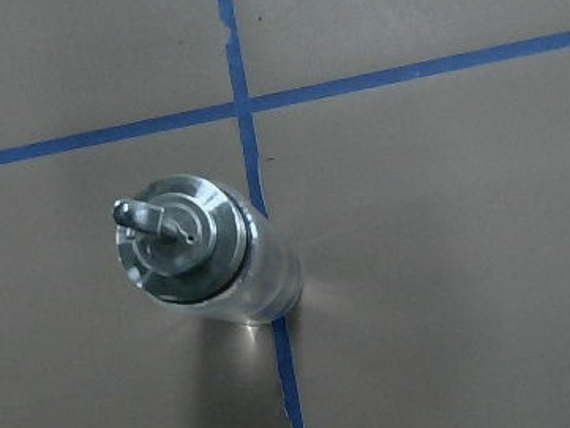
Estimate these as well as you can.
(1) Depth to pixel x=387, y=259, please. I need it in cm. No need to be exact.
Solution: 45 cm
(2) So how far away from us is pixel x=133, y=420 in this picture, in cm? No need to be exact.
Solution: 45 cm
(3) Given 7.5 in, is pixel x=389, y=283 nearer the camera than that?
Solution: no
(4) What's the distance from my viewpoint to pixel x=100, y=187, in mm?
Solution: 477 mm
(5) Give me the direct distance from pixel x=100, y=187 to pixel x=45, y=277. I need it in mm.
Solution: 67 mm
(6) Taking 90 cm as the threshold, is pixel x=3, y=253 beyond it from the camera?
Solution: no
